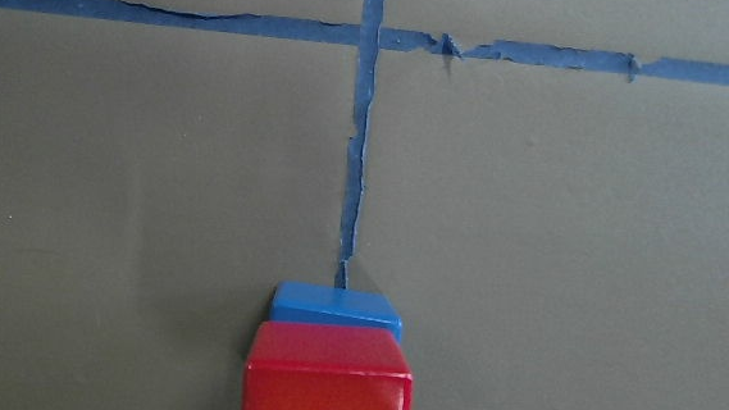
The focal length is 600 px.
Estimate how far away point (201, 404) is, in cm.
27.3
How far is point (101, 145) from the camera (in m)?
0.275
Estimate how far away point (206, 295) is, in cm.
27.4
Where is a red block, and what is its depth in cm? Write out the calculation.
Location: (340, 379)
Opposite edges: (244, 390), (410, 400)
Size in the image = √((410 − 244)² + (400 − 390)²) = 166 px
Actual size ≈ 5.0 cm
Distance from the camera = focal length × actual size ÷ size in the image = 600 × 5.0 ÷ 166 = 18.1 cm
